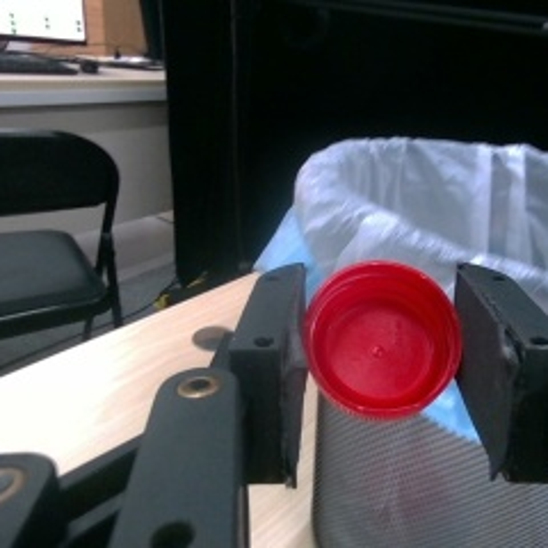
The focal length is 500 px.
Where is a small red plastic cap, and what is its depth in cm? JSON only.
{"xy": [382, 327], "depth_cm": 10.5}
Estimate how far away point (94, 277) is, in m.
1.088
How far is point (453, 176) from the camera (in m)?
0.352
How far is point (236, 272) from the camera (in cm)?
188.3
